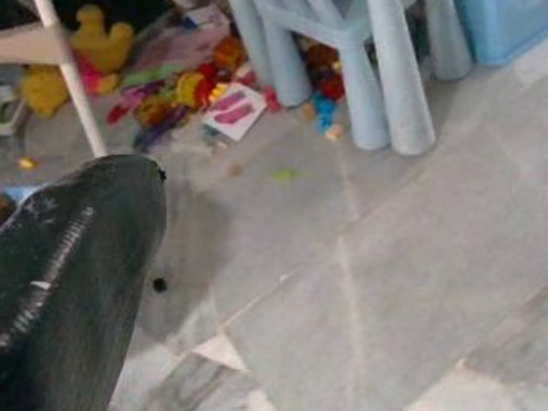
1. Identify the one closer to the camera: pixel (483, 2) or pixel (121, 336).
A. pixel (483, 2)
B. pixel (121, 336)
B. pixel (121, 336)
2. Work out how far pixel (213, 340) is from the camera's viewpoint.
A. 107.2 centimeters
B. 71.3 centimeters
A. 107.2 centimeters
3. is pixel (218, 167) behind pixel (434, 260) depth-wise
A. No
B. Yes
B. Yes
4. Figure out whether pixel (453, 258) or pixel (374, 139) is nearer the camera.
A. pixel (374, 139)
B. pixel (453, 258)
B. pixel (453, 258)
